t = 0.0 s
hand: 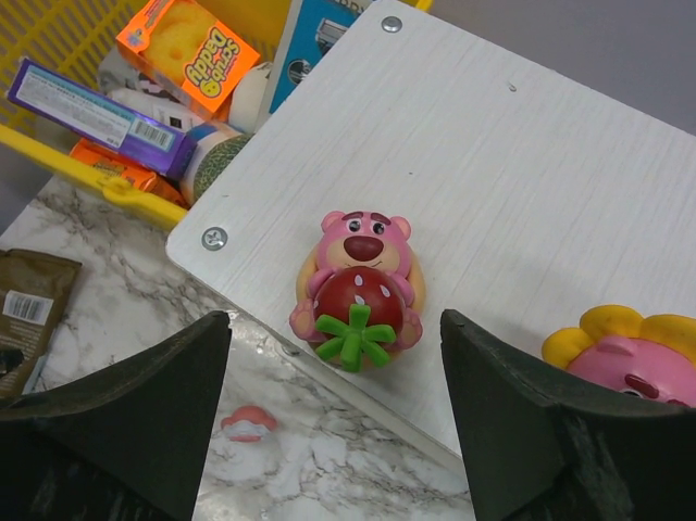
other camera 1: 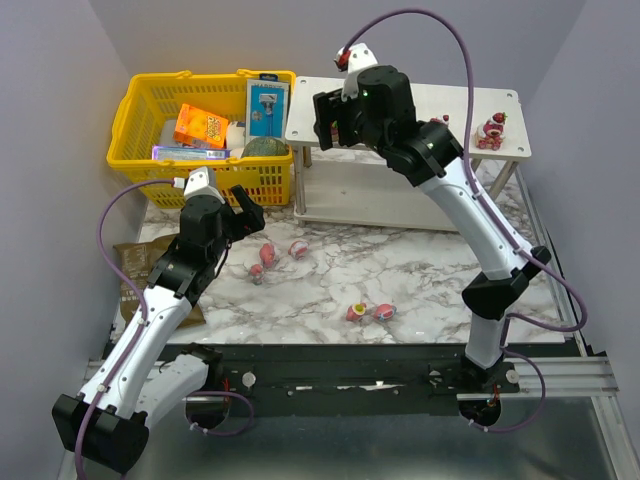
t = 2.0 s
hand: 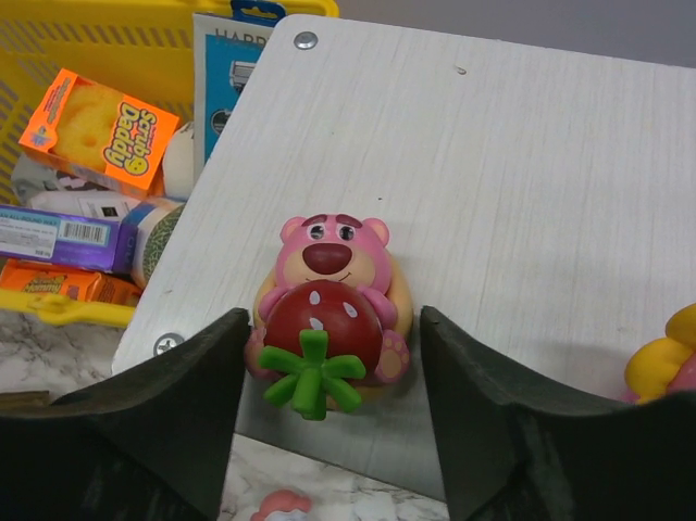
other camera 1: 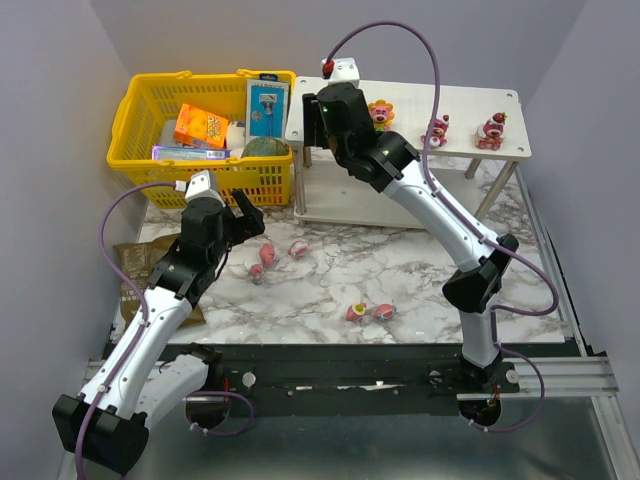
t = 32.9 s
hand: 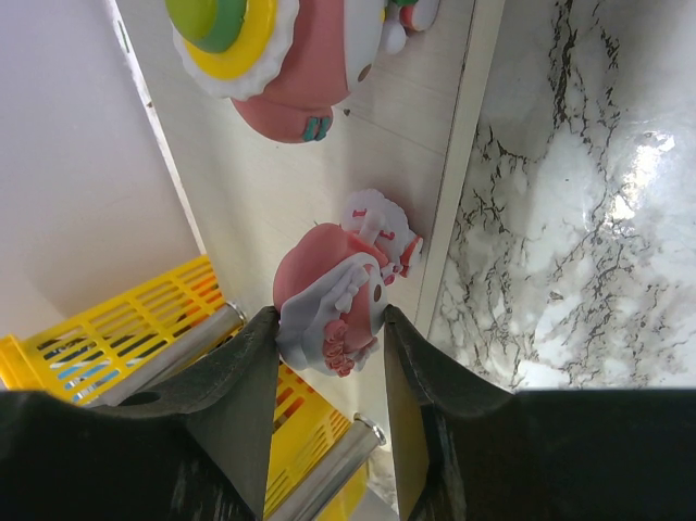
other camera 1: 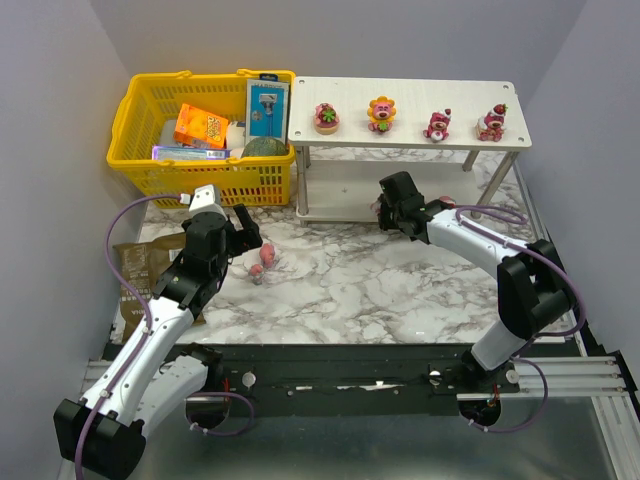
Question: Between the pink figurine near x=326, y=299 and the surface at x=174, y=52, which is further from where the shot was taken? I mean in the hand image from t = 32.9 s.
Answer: the surface at x=174, y=52

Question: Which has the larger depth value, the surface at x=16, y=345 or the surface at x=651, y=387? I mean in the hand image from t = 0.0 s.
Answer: the surface at x=16, y=345

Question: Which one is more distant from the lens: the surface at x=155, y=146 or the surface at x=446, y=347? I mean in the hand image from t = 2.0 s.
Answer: the surface at x=155, y=146

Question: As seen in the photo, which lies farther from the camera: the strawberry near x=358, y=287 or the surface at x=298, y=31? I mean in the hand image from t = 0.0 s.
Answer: the surface at x=298, y=31

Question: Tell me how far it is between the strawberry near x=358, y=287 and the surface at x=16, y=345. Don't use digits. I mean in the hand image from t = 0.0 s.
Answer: fifty-seven centimetres

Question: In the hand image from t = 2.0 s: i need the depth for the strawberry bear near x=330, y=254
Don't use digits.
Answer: twelve centimetres

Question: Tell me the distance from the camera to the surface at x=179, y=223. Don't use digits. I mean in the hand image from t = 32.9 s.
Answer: fifty-five centimetres

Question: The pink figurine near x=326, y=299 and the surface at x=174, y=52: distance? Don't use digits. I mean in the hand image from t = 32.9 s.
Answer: sixteen centimetres

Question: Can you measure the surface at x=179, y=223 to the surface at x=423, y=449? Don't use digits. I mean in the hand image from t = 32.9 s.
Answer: fifty-four centimetres

